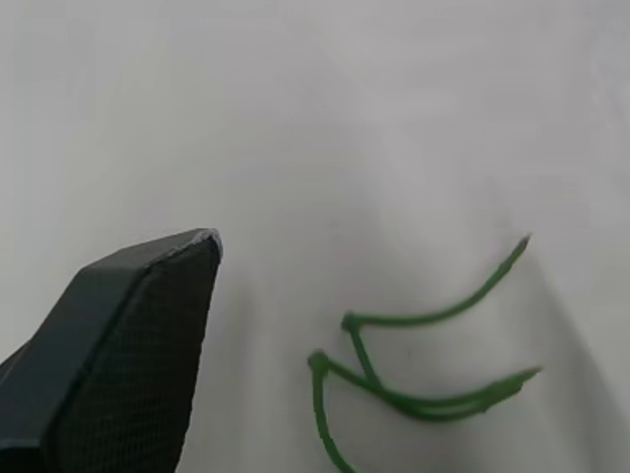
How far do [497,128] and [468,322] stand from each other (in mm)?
65

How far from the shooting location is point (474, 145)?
0.176m

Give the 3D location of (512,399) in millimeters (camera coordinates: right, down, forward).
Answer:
(43, 36, 139)

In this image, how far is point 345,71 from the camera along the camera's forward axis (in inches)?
6.96

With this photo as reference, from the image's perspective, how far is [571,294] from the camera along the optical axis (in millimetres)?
159

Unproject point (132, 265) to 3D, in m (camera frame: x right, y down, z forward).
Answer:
(-0.021, 0.003, 0.080)

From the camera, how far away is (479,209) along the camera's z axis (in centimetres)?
16.5

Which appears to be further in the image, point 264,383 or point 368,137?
point 368,137

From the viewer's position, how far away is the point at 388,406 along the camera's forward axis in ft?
0.431

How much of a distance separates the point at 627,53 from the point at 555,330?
128 mm

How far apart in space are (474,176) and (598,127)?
58 mm

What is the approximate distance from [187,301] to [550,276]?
0.342 feet

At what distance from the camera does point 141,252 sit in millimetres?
86

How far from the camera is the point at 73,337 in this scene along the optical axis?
6.8 cm

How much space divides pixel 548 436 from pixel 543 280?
0.039m

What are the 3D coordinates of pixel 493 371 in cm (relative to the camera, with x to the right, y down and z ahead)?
(4.0, 3.0, 14.2)

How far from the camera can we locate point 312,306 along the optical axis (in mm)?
138

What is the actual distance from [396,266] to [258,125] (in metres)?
0.048

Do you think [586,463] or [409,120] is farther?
[409,120]

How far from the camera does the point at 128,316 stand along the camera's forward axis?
0.234 feet
